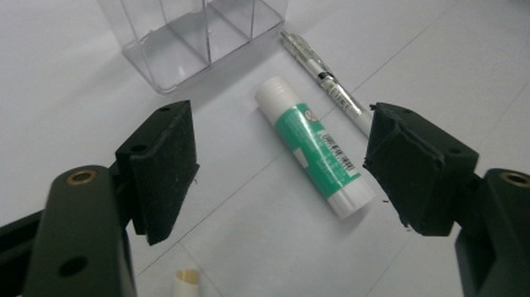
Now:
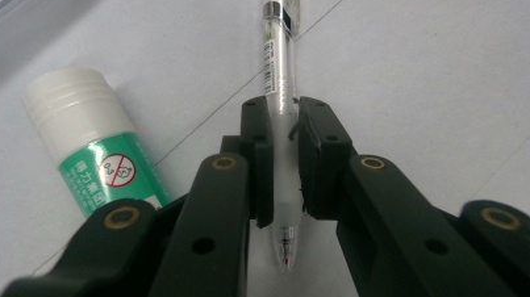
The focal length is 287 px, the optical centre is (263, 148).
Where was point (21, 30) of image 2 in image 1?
[229, 69]
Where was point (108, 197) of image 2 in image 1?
[306, 126]
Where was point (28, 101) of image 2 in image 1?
[260, 89]
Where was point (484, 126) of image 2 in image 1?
[468, 121]
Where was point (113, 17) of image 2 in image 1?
[274, 65]
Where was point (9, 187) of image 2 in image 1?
[226, 140]
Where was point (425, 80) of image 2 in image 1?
[433, 99]
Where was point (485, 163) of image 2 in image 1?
[473, 138]
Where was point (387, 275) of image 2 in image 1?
on the gripper
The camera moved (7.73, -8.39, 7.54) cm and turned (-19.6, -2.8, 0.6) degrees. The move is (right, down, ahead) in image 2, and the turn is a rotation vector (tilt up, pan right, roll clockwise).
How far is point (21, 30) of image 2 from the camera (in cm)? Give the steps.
Match in image 1: (229, 69)
Lens distortion: small
With the camera's turn undone = (229, 69) rotated by (19.6, 2.8, -0.6) degrees = (237, -52)
Shift in x = 237 - 21 = 216 px
Pixels from centre = 237 - 263 = -26 px
Depth = (focal length × move right - pixels from centre × move ahead) / shift = (287 × 7.73 - (-26) × 7.54) / 216 = (2218.51 - (-196.04)) / 216 = 2414.55 / 216 = 11.2 cm
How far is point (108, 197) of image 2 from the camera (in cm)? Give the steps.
Match in image 1: (306, 126)
Lens distortion: small
With the camera's turn undone = (306, 126) rotated by (19.6, 2.8, -0.6) degrees = (324, 19)
Shift in x = 324 - 108 = 216 px
Pixels from centre = 324 - 263 = 61 px
Depth = (focal length × move right - pixels from centre × move ahead) / shift = (287 × 7.73 - 61 × 7.54) / 216 = (2218.51 - 459.94) / 216 = 1758.57 / 216 = 8.1 cm
